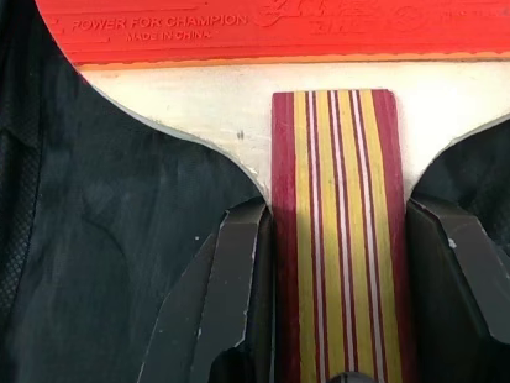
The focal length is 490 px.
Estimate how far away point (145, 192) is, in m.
0.12
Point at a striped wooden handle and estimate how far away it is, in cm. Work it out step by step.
Position in the image: (335, 230)
Edge pixels: (278, 273), (404, 263)
Size in pixels = √((404 − 278)² + (273 − 263)²) = 126 px
Real size ≈ 2.2 cm
Distance = focal length × real size / size in pixels = 490 × 2.2 / 126 = 8.6 cm
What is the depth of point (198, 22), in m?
0.11
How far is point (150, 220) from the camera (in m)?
0.12
